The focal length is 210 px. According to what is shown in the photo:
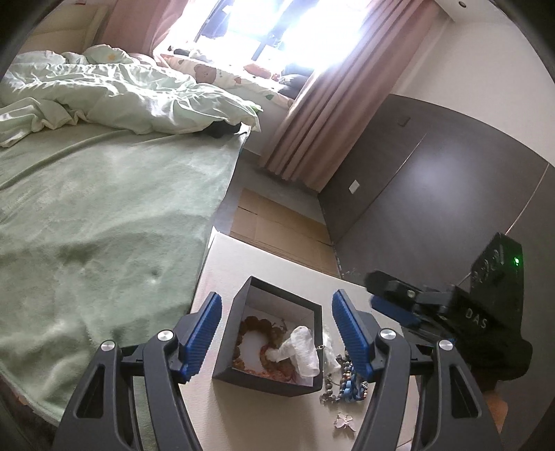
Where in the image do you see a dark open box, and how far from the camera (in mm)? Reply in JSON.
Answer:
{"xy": [230, 346], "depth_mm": 185}

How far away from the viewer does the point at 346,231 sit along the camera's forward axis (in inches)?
54.04

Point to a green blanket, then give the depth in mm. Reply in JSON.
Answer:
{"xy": [97, 226], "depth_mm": 227}

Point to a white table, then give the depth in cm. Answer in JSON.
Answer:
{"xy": [284, 274], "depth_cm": 36.8}

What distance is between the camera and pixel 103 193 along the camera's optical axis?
0.880 feet

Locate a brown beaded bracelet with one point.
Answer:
(253, 323)

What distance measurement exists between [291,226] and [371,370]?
4.328 feet

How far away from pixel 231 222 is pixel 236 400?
0.99m

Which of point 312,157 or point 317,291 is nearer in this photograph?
point 317,291

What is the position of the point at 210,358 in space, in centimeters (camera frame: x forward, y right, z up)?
(20.6, -7.7, -13.7)

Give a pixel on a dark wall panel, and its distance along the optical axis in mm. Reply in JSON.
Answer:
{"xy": [434, 187], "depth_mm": 798}

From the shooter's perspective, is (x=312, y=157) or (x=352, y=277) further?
(x=312, y=157)

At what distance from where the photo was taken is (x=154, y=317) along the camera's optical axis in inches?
7.94

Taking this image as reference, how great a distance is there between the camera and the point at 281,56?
71.89 inches

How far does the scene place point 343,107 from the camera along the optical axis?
133.0cm

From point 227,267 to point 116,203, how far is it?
0.22m

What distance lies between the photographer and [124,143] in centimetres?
38.9

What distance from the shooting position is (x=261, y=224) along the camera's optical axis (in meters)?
1.24

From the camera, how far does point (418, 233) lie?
827 millimetres

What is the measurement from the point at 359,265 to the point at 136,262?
1119mm

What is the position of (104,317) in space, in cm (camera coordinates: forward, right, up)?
(16.2, -18.8, -8.8)

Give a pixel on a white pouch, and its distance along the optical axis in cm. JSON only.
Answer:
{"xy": [302, 347], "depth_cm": 21.4}
